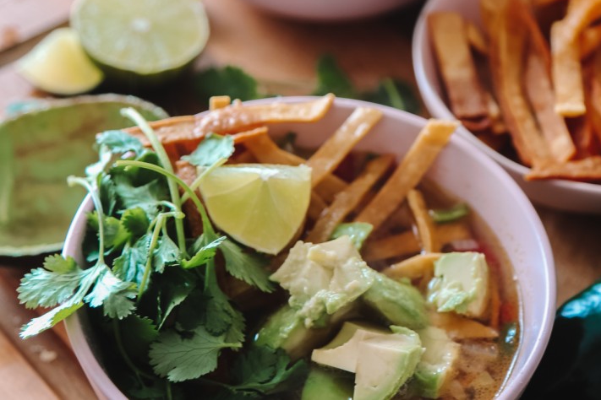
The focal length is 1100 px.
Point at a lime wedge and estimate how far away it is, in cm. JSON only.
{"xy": [258, 202], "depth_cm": 35.1}
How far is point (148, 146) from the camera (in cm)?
36.7
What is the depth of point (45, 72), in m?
0.45
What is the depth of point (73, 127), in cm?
42.8
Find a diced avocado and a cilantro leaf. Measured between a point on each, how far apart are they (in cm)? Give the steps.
Diced avocado: at (323, 278), depth ≈ 34.2 cm
Cilantro leaf: at (186, 354), depth ≈ 33.0 cm
Gap in the image plane ≈ 4.6 cm
Depth gap = 34.2 - 33.0 = 1.2 cm
Total distance = √(gap in the image plane² + depth gap²) = √(4.6² + 1.2²) = 4.8 cm
